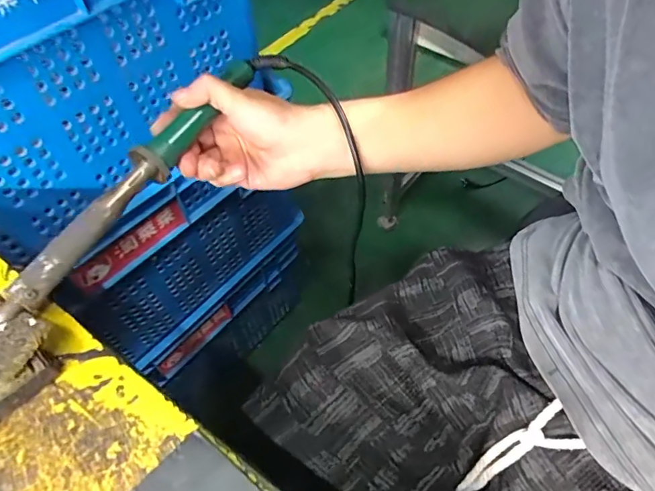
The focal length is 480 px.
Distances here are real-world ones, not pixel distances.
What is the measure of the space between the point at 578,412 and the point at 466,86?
27.5 centimetres

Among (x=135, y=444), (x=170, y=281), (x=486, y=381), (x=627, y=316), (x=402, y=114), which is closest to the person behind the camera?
(x=135, y=444)

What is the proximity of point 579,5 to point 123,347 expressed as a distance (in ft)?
2.280

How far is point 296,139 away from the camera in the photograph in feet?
1.278

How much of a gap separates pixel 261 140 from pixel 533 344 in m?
0.269

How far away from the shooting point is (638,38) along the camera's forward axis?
8.90 inches

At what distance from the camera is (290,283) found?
110.9 cm

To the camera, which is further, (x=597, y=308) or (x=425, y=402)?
(x=425, y=402)

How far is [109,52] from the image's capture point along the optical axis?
455 mm

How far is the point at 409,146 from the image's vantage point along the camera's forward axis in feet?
1.372

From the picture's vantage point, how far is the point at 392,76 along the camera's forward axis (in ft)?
2.943

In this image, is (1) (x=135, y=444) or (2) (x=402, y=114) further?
(2) (x=402, y=114)

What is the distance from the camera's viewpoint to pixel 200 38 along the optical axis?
522 mm

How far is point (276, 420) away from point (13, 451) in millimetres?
177

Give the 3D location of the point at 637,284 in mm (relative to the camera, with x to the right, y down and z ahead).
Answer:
(210, 27, 309)

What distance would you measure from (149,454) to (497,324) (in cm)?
26.4

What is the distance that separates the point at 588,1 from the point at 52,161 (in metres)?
0.465

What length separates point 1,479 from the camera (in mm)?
276

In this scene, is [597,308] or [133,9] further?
[133,9]

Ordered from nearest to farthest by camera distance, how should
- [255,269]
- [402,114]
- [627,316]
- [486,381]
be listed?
[627,316] < [486,381] < [402,114] < [255,269]

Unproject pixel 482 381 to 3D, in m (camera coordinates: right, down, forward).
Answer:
(0.120, 0.105, 0.360)

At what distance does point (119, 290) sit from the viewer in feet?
2.094

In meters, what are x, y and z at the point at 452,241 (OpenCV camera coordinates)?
(0.331, -0.011, 1.239)
